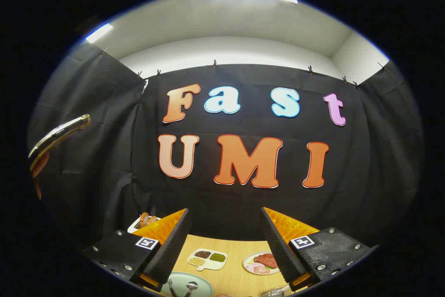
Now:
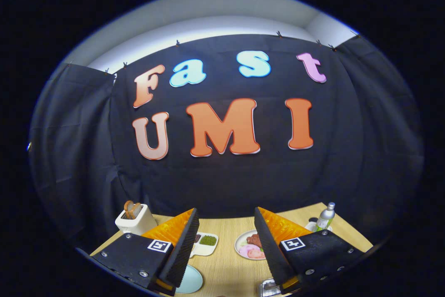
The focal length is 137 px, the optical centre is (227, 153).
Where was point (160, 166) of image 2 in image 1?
[179, 184]
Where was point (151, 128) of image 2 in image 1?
[178, 148]
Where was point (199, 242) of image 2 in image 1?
[209, 258]
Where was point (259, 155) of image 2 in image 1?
[276, 190]
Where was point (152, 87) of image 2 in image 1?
[186, 106]
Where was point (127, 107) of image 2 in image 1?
[155, 120]
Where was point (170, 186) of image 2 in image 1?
[184, 205]
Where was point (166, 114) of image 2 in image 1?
[196, 138]
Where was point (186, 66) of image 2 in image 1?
[222, 93]
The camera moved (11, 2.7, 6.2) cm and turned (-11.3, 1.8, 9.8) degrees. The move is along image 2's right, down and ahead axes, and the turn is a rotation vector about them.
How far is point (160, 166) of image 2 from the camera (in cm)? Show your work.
Same point in image 1: (179, 184)
Lens distortion: too large to triangulate
Estimated depth ≈ 77.0 cm
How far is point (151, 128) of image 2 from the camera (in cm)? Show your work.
Same point in image 1: (178, 148)
Lens distortion: too large to triangulate
Estimated depth ≈ 73.5 cm
